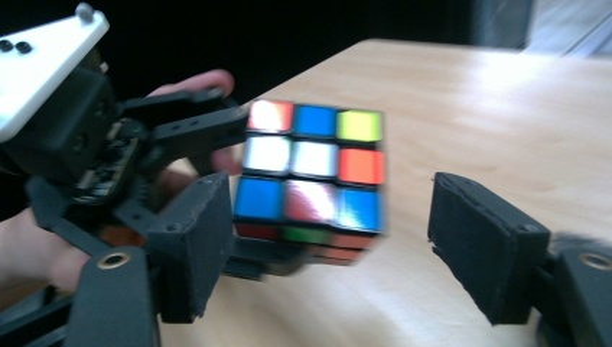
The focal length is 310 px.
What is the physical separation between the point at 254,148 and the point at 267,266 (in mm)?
52

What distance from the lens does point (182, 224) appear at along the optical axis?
0.224 feet

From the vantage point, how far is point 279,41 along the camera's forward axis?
111.6 cm

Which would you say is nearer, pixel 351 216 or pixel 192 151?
pixel 351 216

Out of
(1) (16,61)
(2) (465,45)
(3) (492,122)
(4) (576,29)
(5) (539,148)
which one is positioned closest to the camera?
(1) (16,61)

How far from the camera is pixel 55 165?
0.384ft

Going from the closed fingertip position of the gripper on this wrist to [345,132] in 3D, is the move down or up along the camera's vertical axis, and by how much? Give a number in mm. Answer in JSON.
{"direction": "up", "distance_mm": 24}

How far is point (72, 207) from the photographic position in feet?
0.449

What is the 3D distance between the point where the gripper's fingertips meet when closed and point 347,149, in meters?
0.028

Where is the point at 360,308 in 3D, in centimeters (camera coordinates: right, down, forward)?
(3.6, 8.8, 20.5)

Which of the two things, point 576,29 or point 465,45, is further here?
point 576,29

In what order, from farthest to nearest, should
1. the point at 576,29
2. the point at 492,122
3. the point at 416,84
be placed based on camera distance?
1. the point at 576,29
2. the point at 416,84
3. the point at 492,122

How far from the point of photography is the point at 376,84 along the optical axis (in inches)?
18.00

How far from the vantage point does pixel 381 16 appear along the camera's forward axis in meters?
1.332

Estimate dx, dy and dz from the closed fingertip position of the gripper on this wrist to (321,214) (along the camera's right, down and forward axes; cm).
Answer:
(-0.3, 0.9, 0.8)

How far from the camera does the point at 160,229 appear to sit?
0.067m

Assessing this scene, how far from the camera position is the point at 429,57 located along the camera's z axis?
0.487m

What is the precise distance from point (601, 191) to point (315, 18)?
119.0cm

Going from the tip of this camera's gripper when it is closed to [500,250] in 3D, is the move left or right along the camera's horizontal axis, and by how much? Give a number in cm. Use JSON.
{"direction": "right", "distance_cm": 3.4}

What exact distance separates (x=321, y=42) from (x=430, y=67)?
2.993ft

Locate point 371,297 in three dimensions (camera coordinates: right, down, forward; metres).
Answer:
(0.044, 0.083, 0.209)

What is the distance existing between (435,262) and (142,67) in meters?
0.853

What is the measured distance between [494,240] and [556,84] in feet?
1.252

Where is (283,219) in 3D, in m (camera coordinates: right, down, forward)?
(-0.008, 0.017, 0.119)

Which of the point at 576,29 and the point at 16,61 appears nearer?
the point at 16,61

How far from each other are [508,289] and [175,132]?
5.94 inches

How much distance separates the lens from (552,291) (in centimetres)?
6.2
